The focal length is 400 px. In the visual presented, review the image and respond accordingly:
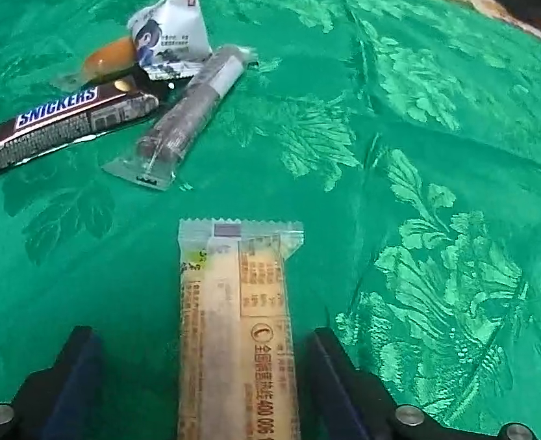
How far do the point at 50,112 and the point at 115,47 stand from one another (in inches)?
2.66

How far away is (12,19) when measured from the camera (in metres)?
0.285

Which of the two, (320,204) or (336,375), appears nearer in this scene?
(336,375)

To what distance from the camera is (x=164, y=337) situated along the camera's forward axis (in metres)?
0.121

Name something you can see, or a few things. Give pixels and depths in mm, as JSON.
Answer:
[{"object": "orange bun", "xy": [108, 57], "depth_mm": 203}, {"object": "tan wafer bar", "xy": [238, 374], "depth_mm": 105}, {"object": "white pouch", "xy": [168, 34], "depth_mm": 185}]

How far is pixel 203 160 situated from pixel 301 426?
11.9cm

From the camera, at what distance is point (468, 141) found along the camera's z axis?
0.219 metres

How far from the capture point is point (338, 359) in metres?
0.100

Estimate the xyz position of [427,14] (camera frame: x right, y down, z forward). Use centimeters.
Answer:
(18.4, -22.5, 38.0)

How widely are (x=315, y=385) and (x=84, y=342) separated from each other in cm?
6.5

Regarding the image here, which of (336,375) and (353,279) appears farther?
(353,279)

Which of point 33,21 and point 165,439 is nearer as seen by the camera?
point 165,439

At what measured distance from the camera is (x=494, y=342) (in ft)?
0.444

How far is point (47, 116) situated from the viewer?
16.2 centimetres

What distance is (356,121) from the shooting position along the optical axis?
0.695 ft

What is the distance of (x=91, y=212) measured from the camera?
149 mm

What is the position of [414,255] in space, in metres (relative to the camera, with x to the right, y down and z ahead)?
(0.060, 0.014, 0.157)

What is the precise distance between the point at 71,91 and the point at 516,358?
26.2 cm
